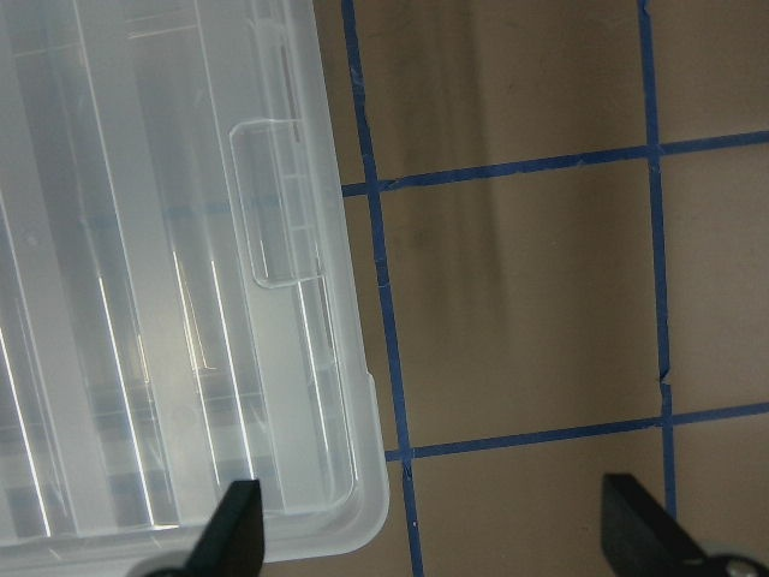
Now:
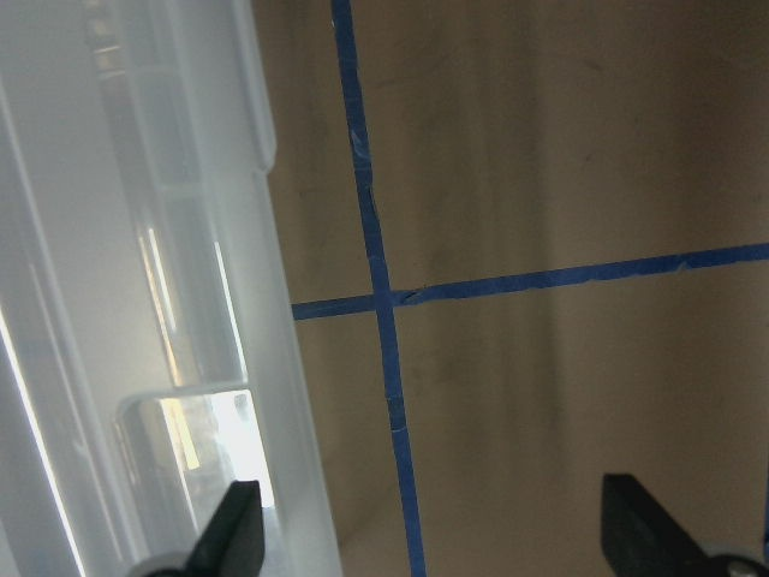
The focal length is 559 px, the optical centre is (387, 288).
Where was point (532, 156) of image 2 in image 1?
[473, 85]
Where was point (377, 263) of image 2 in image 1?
[368, 160]
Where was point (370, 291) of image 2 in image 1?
[363, 180]
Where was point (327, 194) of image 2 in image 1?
[334, 110]
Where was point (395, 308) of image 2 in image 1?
[381, 192]
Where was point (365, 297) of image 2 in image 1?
[360, 184]
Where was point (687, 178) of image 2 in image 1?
[579, 100]
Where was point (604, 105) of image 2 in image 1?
[520, 50]
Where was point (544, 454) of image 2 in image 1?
[490, 306]
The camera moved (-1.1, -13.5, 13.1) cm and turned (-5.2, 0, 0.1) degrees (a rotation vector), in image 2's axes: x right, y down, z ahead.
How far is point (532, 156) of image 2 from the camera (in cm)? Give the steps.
Match in image 1: (473, 85)
Lens distortion: small
Corrected for the turn = (473, 85) rotated by (5.2, 0, -0.1) degrees = (476, 25)
Disparity in y = 25 − 156 = -131 px
Pixels from centre = 25 − 288 = -263 px
Depth = (focal length × move down − pixels from centre × move ahead) / disparity = (559 × (-13.5) − (-263) × 13.1) / (-131) = (-7546.5 − (-3445.3)) / (-131) = -4101.2 / (-131) = 31.3 cm
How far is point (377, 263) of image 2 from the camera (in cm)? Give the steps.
Match in image 1: (368, 160)
Lens distortion: small
Corrected for the turn = (368, 160) rotated by (5.2, 0, -0.1) degrees = (367, 105)
Disparity in y = 105 − 263 = -158 px
Pixels from centre = 105 − 288 = -183 px
Depth = (focal length × move down − pixels from centre × move ahead) / disparity = (559 × (-13.5) − (-183) × 13.1) / (-158) = (-7546.5 − (-2397.3)) / (-158) = -5149.2 / (-158) = 32.6 cm
